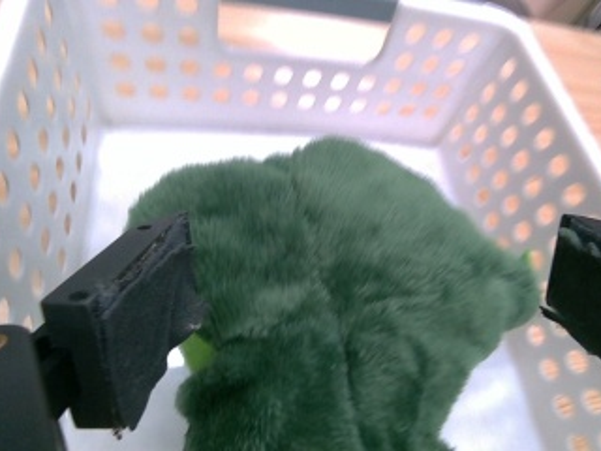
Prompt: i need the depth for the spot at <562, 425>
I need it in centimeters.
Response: Somewhere near 16.2cm.

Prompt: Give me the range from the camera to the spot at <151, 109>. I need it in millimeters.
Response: It's about 211mm away.

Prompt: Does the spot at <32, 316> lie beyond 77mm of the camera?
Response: yes

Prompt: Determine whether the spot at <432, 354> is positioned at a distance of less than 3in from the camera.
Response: no

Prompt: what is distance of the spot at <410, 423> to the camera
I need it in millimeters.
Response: Close to 118mm.

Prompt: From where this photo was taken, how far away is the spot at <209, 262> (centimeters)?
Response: About 12.3cm.

